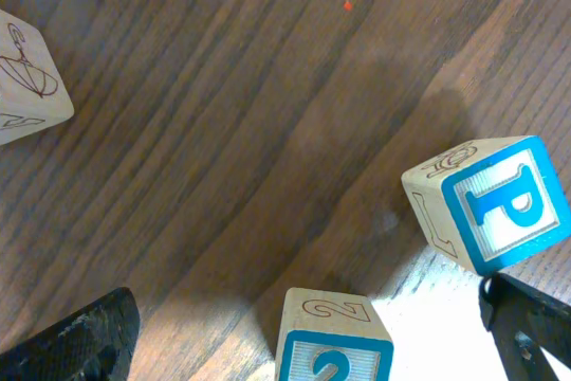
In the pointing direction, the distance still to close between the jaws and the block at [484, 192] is 0.4 in.
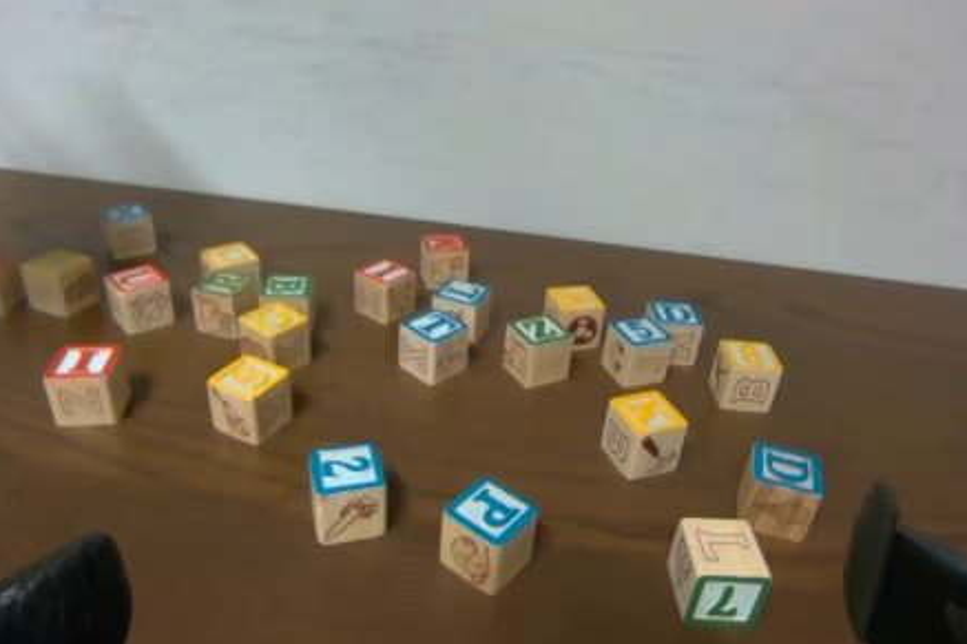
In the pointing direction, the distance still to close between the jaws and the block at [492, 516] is 6.5 in.
